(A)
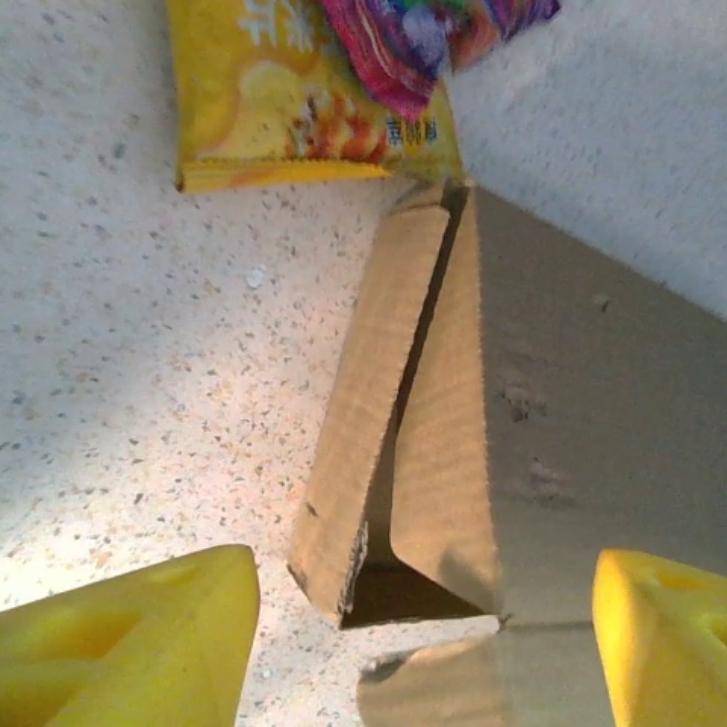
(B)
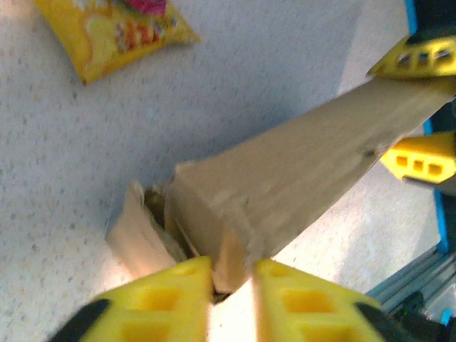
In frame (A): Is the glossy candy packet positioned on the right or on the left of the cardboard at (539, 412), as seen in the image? left
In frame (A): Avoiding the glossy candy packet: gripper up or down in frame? down
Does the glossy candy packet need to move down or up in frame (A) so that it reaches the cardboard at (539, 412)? down
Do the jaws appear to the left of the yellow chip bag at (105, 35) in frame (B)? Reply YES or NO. NO
